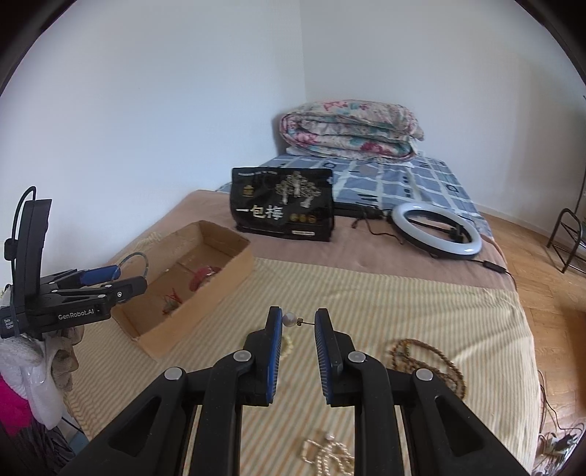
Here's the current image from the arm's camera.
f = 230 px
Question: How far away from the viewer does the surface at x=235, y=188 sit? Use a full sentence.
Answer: In camera coordinates, the surface at x=235, y=188 has a depth of 0.496 m.

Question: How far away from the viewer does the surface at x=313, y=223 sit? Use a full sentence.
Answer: In camera coordinates, the surface at x=313, y=223 has a depth of 0.466 m.

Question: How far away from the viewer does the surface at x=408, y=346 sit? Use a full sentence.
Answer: In camera coordinates, the surface at x=408, y=346 has a depth of 0.269 m.

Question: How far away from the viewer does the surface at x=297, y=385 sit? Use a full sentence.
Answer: In camera coordinates, the surface at x=297, y=385 has a depth of 0.245 m.

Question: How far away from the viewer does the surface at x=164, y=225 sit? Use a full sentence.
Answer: In camera coordinates, the surface at x=164, y=225 has a depth of 0.589 m.

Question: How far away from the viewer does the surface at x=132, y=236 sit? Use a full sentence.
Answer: In camera coordinates, the surface at x=132, y=236 has a depth of 0.545 m.

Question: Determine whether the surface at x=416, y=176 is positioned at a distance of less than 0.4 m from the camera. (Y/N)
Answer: N.

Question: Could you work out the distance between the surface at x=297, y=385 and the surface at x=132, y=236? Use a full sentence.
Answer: Between the surface at x=297, y=385 and the surface at x=132, y=236, the distance is 0.611 m.

